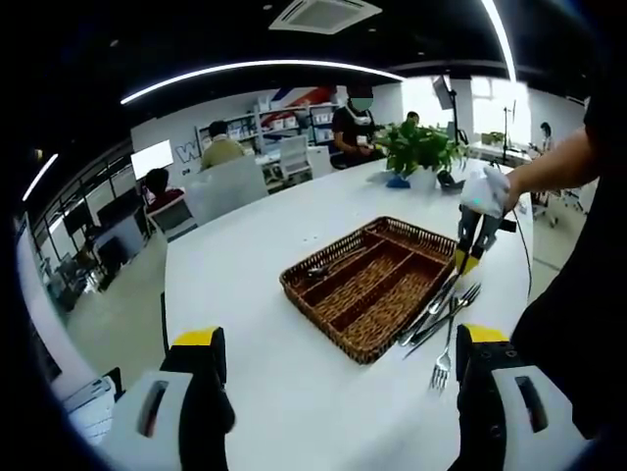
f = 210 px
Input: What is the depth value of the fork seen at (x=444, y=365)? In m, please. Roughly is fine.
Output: 0.25
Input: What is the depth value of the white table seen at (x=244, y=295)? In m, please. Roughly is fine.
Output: 0.44
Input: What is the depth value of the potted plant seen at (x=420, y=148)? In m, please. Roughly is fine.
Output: 0.70
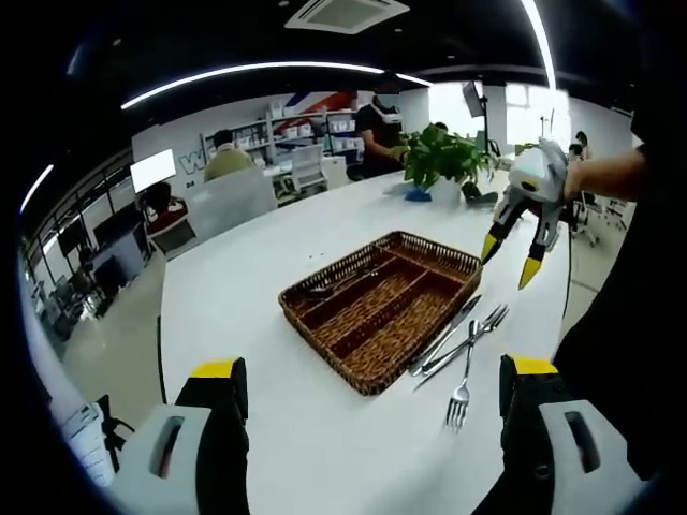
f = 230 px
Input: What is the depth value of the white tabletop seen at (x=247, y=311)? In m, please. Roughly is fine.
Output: 0.44
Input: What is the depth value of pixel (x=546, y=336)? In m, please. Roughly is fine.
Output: 0.30
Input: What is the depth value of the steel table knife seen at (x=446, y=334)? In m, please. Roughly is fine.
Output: 0.35
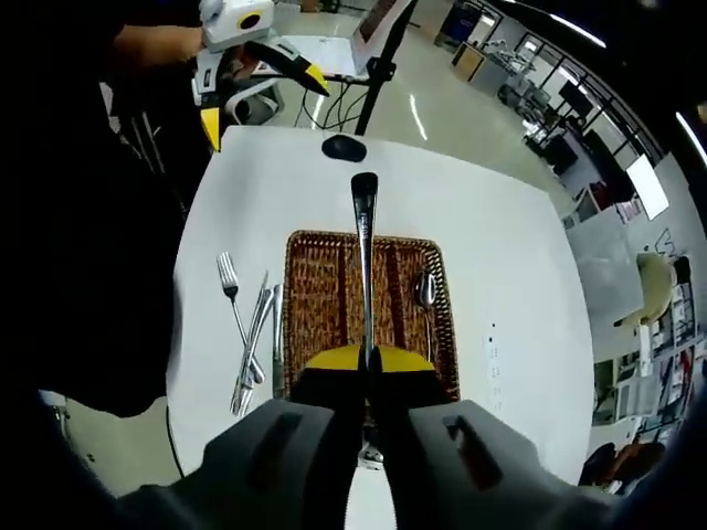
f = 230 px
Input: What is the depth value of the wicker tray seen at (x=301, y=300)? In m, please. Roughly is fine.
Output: 0.34
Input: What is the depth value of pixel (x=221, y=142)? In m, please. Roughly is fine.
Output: 0.43
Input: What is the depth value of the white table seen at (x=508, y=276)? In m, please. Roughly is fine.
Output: 0.49
